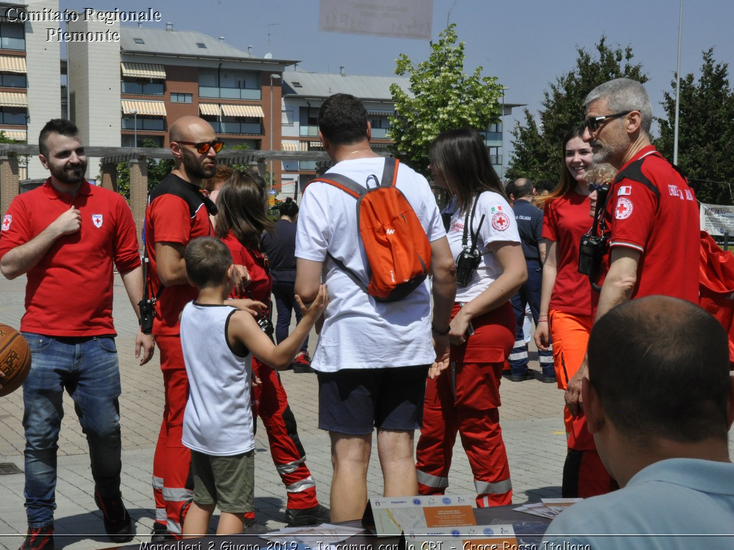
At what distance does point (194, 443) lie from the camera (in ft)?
13.2

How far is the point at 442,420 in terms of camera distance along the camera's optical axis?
4.59 m

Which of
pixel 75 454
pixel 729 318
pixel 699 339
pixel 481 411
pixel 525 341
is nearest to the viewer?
pixel 699 339

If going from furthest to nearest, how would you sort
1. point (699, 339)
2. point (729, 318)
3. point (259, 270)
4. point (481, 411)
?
1. point (259, 270)
2. point (481, 411)
3. point (729, 318)
4. point (699, 339)

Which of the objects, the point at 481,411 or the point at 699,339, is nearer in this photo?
the point at 699,339

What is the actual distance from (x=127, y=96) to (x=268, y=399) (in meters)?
7.14

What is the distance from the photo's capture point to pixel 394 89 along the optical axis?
21.4ft

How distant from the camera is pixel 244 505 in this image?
396 cm

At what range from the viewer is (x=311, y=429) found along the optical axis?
7530 millimetres

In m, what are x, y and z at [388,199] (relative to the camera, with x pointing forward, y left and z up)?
(3.80, -0.10, 0.34)

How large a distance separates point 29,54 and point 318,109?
10.00ft

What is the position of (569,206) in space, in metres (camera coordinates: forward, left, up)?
(4.90, -1.18, 0.40)

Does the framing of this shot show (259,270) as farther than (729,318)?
Yes

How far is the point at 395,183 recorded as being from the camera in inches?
154

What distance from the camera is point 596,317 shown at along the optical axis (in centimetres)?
362

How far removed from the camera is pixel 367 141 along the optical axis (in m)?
4.06

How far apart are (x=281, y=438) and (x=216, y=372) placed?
1247 millimetres

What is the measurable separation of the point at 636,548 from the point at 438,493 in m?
3.57

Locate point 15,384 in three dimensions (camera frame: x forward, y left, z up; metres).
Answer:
(3.83, 1.61, -0.50)

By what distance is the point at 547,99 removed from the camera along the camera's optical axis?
1075 inches

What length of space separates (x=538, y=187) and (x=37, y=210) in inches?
298

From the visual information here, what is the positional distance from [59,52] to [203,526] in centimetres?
244

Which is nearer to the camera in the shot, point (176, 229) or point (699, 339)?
point (699, 339)
